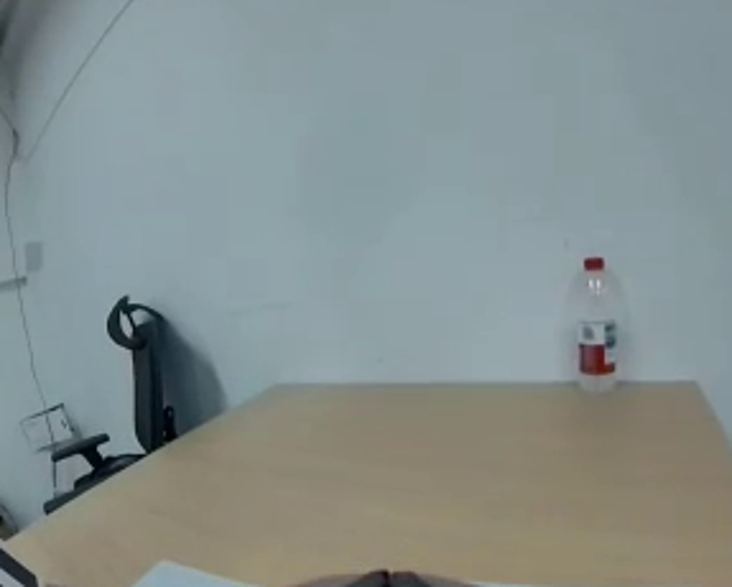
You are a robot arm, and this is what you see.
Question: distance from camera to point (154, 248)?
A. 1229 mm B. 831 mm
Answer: A

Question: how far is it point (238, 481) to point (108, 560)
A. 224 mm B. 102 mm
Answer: A

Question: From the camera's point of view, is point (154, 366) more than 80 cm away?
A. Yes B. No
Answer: A

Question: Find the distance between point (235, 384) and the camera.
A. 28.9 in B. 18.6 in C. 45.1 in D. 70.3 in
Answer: C

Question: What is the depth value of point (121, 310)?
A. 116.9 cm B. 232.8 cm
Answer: A

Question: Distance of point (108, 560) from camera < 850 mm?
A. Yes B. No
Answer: A

